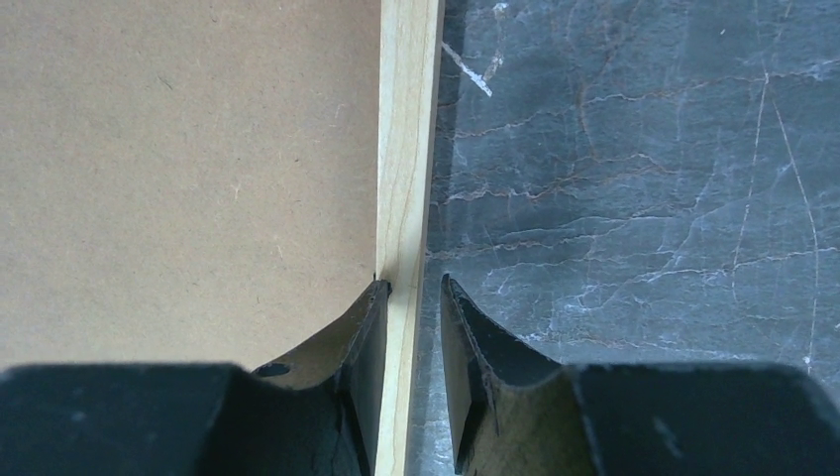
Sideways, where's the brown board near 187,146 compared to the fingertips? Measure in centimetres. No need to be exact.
For the brown board near 187,146: 8 cm left.
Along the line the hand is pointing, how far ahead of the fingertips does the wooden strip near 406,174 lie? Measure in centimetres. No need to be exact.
2 cm from the fingertips.
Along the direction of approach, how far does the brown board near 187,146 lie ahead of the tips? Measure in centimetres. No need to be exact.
Approx. 4 cm.
